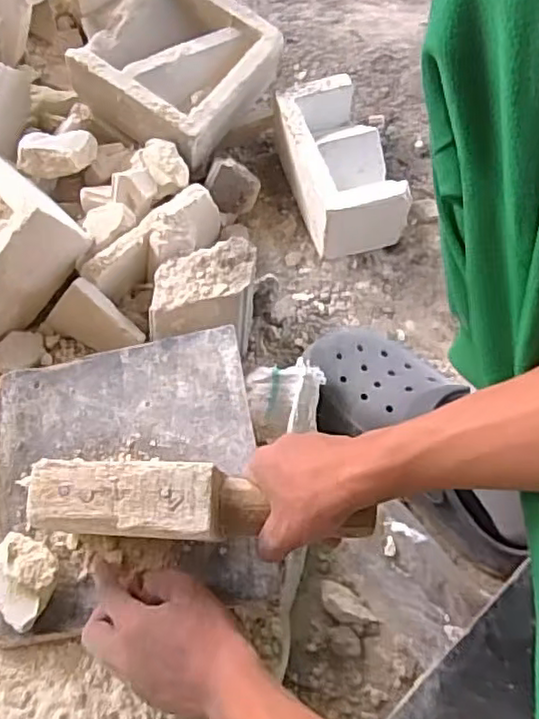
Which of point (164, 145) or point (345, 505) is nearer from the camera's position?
point (345, 505)

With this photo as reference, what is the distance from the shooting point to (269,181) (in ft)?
2.794

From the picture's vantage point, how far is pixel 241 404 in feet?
2.005

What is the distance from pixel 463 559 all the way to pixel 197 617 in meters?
0.265

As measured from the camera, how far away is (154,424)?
0.610 m

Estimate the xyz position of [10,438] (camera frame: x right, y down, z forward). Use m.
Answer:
(-0.247, 0.074, 0.605)

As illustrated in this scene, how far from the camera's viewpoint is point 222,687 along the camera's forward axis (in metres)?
0.425

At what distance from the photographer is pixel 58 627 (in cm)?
54.0

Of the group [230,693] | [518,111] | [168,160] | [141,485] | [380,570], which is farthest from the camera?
[168,160]

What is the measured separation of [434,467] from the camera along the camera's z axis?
0.401 meters

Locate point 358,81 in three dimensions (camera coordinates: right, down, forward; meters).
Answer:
(0.126, -0.396, 0.895)

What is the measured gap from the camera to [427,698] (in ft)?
1.571

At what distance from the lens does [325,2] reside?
99.9cm

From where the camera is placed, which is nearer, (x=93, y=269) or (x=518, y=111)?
(x=518, y=111)

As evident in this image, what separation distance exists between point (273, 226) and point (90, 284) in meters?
0.255

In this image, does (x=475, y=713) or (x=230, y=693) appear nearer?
(x=230, y=693)

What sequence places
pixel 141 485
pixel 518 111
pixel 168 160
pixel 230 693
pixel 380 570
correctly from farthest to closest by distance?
pixel 168 160 > pixel 380 570 > pixel 141 485 > pixel 230 693 > pixel 518 111

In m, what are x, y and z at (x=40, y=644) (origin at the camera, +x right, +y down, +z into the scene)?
(-0.191, 0.233, 0.549)

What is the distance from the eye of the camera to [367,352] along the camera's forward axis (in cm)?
65.7

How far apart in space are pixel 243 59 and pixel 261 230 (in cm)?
20.9

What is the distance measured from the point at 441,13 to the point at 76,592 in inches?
19.81

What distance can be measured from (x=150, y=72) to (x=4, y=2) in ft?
0.861
